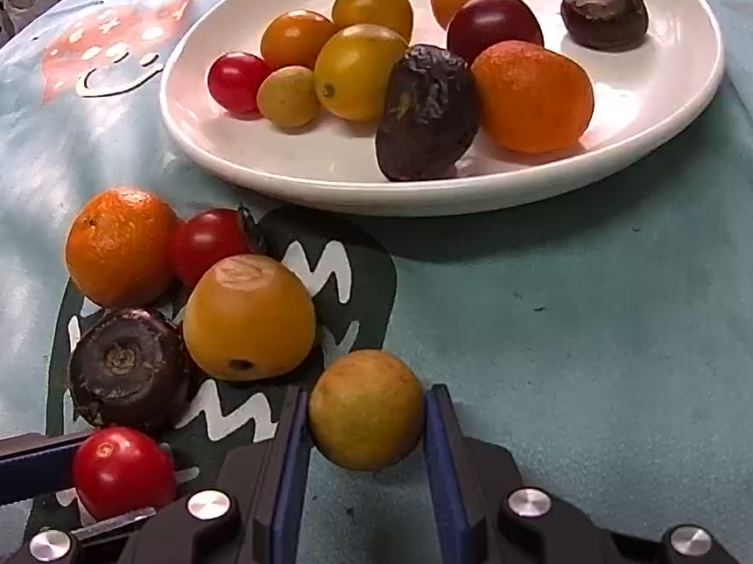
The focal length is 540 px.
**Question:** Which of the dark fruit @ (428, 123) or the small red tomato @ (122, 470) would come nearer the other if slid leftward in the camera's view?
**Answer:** the dark fruit

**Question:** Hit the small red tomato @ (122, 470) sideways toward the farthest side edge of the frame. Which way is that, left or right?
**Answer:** right

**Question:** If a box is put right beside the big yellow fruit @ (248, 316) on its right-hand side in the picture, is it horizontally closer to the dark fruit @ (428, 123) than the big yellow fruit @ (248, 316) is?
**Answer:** yes

